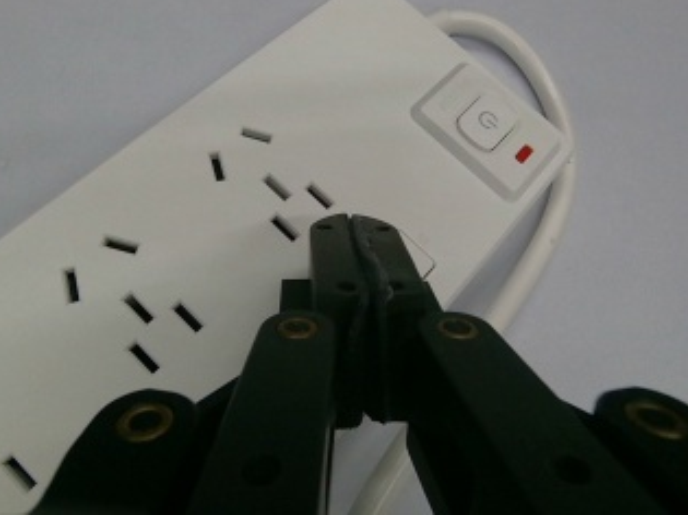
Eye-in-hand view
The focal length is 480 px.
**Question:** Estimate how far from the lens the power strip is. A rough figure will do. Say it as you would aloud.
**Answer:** Four inches

